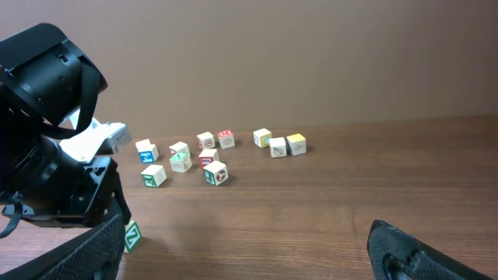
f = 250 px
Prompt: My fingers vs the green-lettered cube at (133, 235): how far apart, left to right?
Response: Probably 153 millimetres to the left.

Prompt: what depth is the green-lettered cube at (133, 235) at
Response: I'd say 337 millimetres.

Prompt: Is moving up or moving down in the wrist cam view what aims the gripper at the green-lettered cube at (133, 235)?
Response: Shift down.

